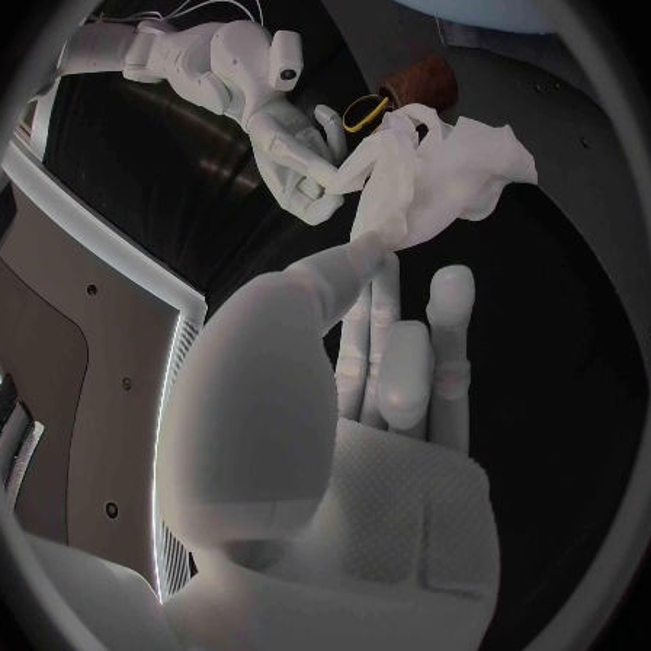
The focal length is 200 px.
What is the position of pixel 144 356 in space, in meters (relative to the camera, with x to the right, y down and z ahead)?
(-1.036, 0.142, 0.837)

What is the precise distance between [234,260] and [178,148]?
2.051 ft

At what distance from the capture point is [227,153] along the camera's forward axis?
29.55 inches

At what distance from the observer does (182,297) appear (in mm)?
1138

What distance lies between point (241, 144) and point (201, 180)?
27.1cm

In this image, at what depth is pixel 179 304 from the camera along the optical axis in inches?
43.64

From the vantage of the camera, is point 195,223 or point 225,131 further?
point 195,223

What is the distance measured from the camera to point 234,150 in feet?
2.466

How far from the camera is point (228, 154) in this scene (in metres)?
0.758

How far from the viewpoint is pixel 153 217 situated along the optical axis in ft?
2.740

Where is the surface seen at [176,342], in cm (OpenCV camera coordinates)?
(-94.2, 8.4, 103.3)

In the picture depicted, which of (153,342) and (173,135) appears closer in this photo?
(173,135)

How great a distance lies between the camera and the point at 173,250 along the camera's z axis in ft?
3.350

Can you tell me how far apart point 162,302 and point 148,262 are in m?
0.255

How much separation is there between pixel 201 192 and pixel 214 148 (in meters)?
0.211

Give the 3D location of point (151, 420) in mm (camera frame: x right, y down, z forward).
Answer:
(-952, 420, 779)

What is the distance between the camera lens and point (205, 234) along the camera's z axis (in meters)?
1.005

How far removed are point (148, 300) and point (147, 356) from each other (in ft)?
0.963

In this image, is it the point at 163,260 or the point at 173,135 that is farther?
the point at 163,260

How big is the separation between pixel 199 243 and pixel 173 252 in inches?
8.59

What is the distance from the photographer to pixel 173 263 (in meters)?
1.086
